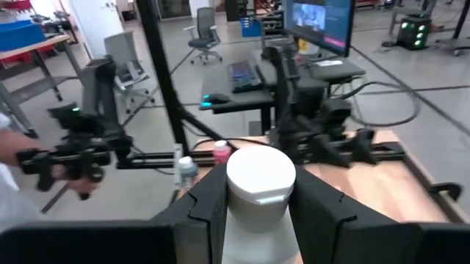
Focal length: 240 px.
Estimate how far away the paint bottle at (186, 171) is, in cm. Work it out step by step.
True size ≈ 4.9 cm
Edge pixels: (179, 174), (197, 169)
Size in the image = √((197 - 179)² + (174 - 169)²) = 19 px
Depth = focal length · true size / size in the image = 240 · 4.9 / 19 = 61.9 cm
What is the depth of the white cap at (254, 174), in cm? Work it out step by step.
True size ≈ 2.6 cm
Edge pixels: (227, 174), (295, 174)
Size in the image = 295 - 227 = 68 px
Depth = focal length · true size / size in the image = 240 · 2.6 / 68 = 9.2 cm
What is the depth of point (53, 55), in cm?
482.6
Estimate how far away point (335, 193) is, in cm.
7.5
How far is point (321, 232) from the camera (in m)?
0.069
